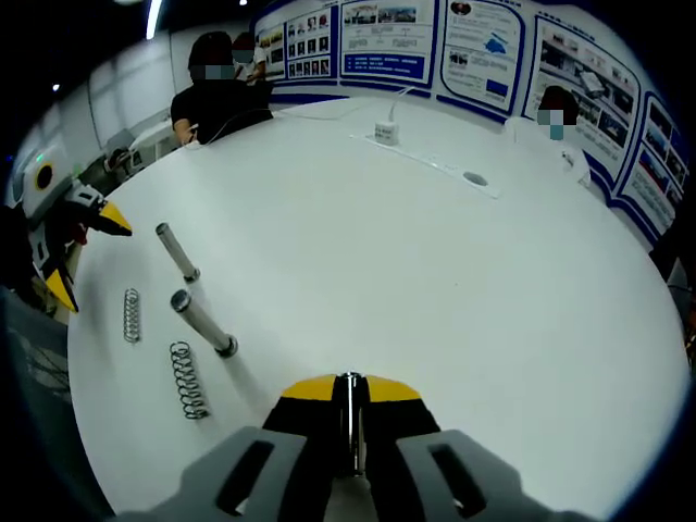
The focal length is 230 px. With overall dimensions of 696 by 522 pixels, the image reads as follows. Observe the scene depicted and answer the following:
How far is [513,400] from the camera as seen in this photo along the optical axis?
0.10 metres

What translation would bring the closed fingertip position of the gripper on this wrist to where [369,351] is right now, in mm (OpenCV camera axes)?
(7, -12, 7)

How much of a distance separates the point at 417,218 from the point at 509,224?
124mm

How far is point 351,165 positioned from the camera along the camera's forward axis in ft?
0.96

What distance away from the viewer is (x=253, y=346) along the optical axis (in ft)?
0.43

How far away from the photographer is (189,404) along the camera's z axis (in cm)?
9.9

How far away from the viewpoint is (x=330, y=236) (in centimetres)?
19.7

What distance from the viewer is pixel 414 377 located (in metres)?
0.12

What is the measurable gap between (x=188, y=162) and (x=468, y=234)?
0.52m

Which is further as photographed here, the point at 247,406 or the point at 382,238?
the point at 382,238

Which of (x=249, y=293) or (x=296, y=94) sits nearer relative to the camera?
(x=249, y=293)

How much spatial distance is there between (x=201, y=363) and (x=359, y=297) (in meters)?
0.12

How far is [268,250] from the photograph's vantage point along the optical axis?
185mm

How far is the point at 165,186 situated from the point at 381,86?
7.673ft

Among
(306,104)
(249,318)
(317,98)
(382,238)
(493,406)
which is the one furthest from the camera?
(317,98)

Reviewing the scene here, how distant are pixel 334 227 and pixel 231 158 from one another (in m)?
0.29

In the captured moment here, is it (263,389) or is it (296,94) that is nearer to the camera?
(263,389)

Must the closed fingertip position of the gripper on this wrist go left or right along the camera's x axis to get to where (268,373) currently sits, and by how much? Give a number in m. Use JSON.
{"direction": "left", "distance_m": 0.054}

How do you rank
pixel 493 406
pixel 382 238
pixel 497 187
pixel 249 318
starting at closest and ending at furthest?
pixel 493 406 < pixel 249 318 < pixel 382 238 < pixel 497 187

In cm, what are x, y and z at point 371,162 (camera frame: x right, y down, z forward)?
(2.8, -15.3, 30.4)

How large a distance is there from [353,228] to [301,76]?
3.38m

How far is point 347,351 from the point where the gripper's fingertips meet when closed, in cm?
1.5

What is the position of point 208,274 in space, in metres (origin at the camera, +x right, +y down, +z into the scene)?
(-0.121, 0.004, 0.167)

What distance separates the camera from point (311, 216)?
0.21m

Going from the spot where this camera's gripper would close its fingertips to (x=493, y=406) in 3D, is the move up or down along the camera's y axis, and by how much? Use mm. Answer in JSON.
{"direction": "down", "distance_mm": 24}

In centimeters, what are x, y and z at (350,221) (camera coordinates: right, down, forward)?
(-0.1, -4.5, 21.2)

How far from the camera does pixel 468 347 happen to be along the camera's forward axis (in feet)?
0.43
